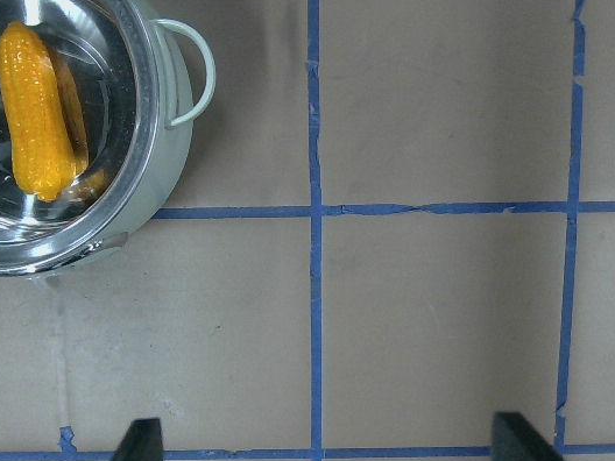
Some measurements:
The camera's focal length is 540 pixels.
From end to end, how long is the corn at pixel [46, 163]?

I'd say 13.1 cm.

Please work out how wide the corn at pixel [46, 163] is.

Somewhere near 4.0 cm.

